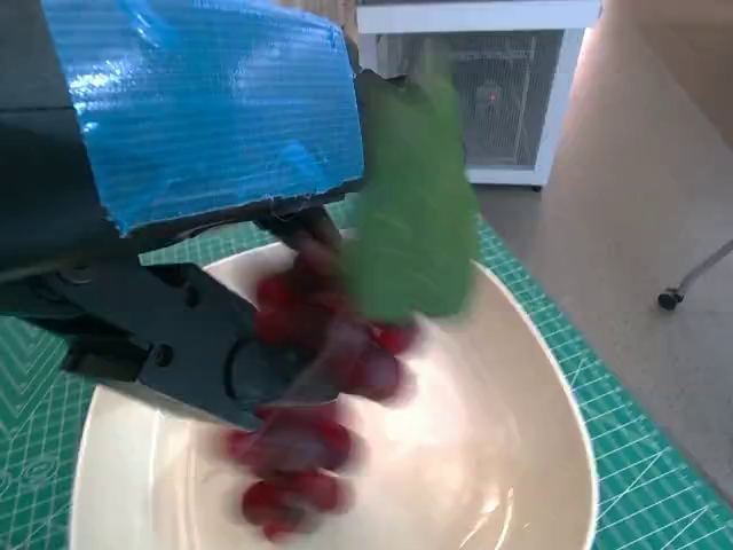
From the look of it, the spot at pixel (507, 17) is 1.08 meters from the camera.
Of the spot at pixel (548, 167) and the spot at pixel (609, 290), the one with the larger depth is the spot at pixel (548, 167).
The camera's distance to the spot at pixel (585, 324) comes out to 1.30 meters.
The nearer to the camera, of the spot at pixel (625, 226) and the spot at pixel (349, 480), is the spot at pixel (349, 480).
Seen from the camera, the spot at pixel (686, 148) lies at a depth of 1.90 meters.
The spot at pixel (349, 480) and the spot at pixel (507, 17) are 1.18 meters apart.
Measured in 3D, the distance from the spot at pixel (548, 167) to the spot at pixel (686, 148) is 0.73 meters.
